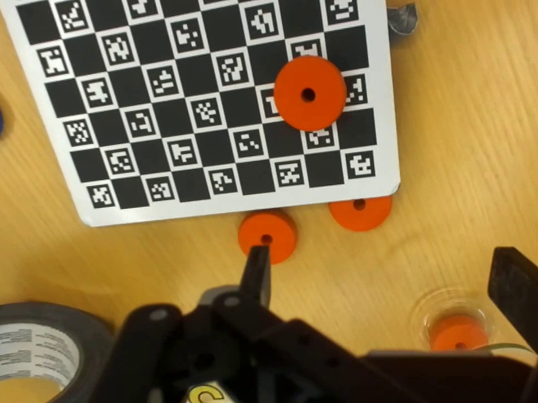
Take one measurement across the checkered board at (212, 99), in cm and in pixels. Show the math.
Physical size: about 20.1 cm
Edge pixels: (40, 113), (392, 85)
Apparent size = sqrt((392 - 40)^2 + (113 - 85)^2) = 353 px
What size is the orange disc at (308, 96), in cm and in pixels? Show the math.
Physical size: about 3.6 cm
Edge pixels: (303, 130), (316, 56)
Apparent size = sqrt((316 - 303)^2 + (130 - 56)^2) = 75 px
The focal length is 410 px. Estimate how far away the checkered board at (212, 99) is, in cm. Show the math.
Depth = focal length * physical size / apparent size = 410 * 20.1 / 353 = 23.3 cm
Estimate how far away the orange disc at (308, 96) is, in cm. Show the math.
Depth = focal length * physical size / apparent size = 410 * 3.6 / 75 = 19.7 cm
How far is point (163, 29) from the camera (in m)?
0.21
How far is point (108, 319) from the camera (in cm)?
30.0
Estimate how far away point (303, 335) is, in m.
0.09
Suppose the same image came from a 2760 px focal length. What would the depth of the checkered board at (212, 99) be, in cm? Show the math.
Depth = focal length * physical size / apparent size = 2760 * 20.1 / 353 = 157.2 cm
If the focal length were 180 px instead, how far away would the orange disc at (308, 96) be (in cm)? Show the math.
Depth = focal length * physical size / apparent size = 180 * 3.6 / 75 = 8.6 cm
